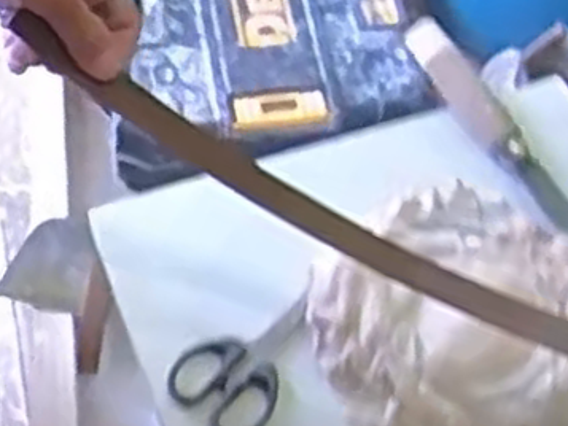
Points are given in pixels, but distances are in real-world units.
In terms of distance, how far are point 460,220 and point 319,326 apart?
0.413 ft

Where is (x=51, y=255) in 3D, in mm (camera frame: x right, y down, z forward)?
(-218, 40, 1010)

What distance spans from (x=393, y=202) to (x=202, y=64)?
394 mm

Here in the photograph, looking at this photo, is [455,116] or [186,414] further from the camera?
[455,116]

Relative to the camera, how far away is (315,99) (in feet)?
3.438

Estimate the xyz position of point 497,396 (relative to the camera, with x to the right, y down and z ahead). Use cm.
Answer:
(12.4, 10.8, 65.0)

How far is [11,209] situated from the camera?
1505mm

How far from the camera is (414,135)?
2.464ft

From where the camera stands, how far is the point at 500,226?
0.715 metres

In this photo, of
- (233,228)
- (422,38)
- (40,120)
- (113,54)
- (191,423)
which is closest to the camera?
(113,54)

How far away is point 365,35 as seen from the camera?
1.089 m

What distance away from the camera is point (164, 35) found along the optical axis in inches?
41.71

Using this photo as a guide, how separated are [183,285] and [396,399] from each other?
14.7cm

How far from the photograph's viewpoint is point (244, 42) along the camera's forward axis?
3.538 ft

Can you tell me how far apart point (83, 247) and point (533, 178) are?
17.61 inches

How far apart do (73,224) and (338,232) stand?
0.477 metres

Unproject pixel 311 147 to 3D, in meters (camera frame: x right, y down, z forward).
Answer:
(0.018, -0.045, 0.753)

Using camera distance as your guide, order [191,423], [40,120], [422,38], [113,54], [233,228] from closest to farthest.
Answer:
[113,54], [191,423], [233,228], [422,38], [40,120]

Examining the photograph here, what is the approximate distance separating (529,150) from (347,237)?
0.659ft

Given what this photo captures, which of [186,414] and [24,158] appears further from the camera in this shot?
[24,158]

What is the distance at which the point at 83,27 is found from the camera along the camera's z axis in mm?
539

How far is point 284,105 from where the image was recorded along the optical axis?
1045 millimetres

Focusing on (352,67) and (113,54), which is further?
(352,67)
